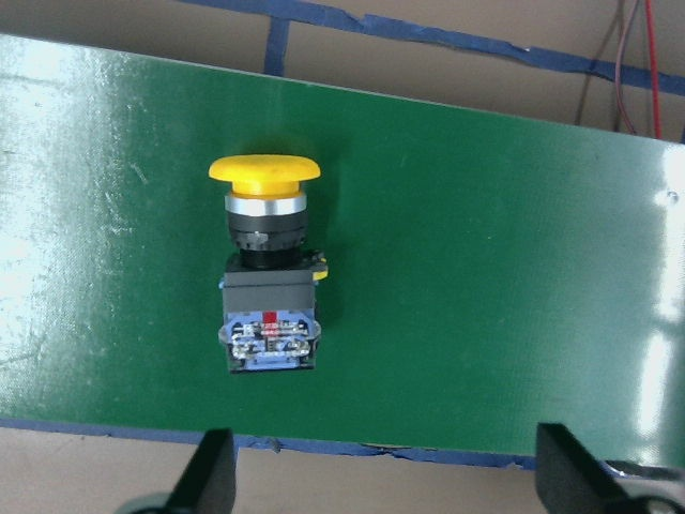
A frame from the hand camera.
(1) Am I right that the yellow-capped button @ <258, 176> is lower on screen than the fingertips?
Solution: no
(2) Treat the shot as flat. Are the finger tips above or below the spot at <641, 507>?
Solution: above
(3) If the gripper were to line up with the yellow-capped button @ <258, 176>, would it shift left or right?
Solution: left
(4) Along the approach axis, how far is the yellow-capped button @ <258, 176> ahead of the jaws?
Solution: 1.8 centimetres
